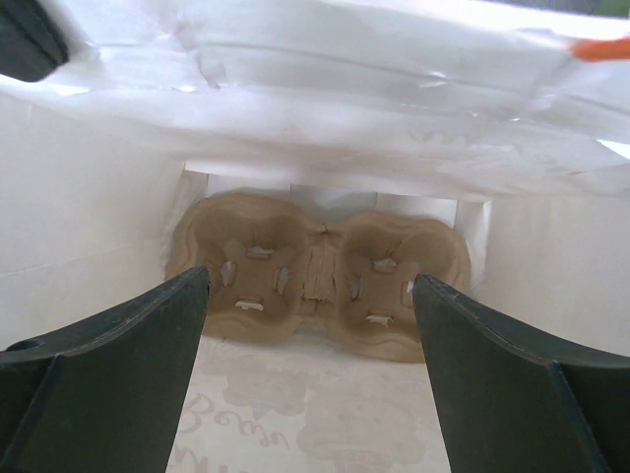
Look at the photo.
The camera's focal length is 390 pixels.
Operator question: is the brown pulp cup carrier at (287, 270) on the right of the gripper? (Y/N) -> N
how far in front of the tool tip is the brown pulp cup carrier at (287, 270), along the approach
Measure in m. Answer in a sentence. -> Measured along the approach axis, the fingertips are short of the brown pulp cup carrier at (287, 270) by 0.073 m.
